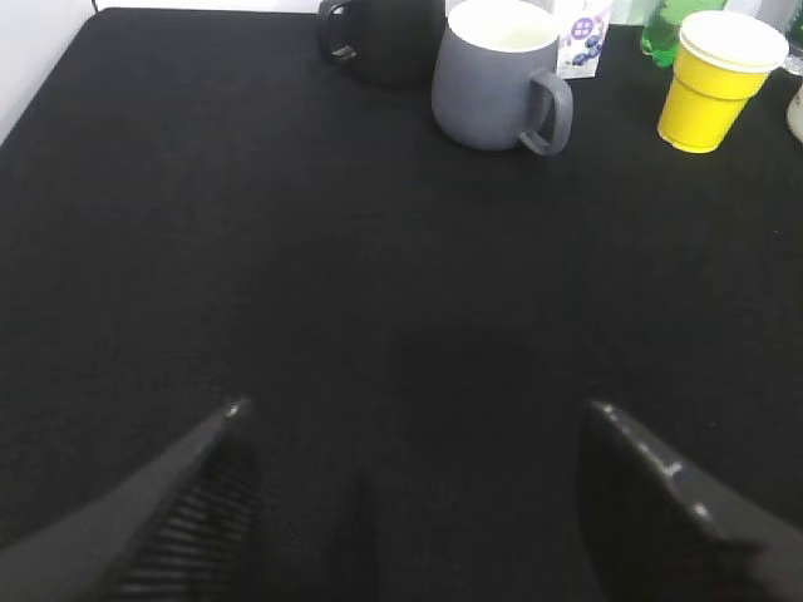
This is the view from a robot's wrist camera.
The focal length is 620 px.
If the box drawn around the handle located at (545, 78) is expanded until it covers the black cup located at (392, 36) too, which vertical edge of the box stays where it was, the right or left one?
Right.
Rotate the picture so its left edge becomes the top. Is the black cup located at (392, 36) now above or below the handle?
Above.
